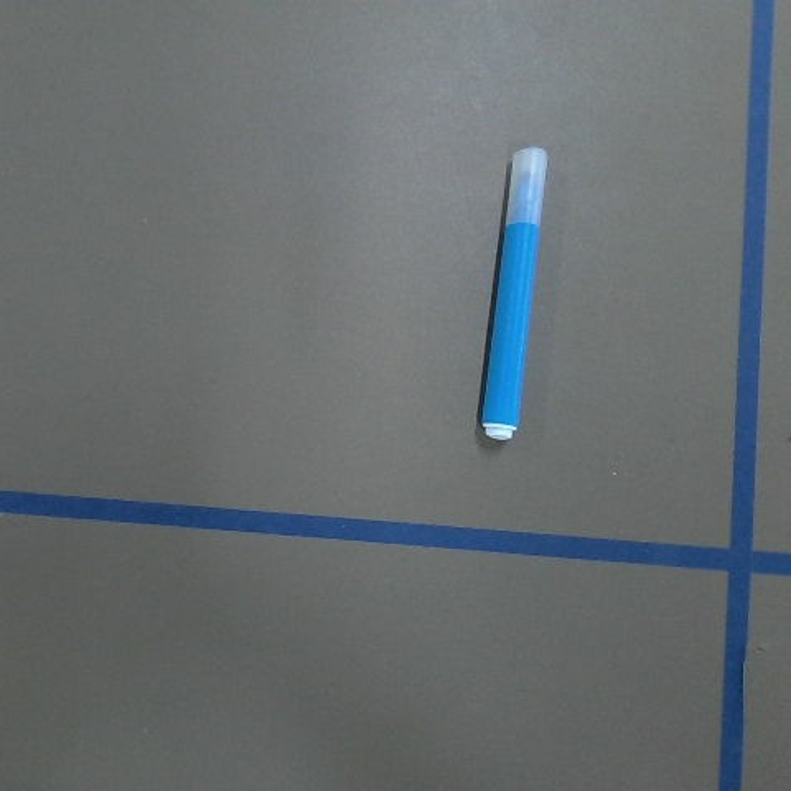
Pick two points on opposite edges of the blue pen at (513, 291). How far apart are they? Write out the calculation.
Actual size ≈ 13.4 cm
Edge pixels: (498, 439), (529, 149)
Size in pixels = √((529 - 498)² + (439 - 149)²) = 292 px
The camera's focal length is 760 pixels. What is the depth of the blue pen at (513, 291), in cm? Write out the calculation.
Depth = focal length × actual size / size in pixels = 760 × 13.4 / 292 = 34.9 cm
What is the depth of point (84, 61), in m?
0.364
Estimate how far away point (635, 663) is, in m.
0.340
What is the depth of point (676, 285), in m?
0.353
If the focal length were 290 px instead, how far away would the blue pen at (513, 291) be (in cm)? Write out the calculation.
Depth = focal length × actual size / size in pixels = 290 × 13.4 / 292 = 13.3 cm
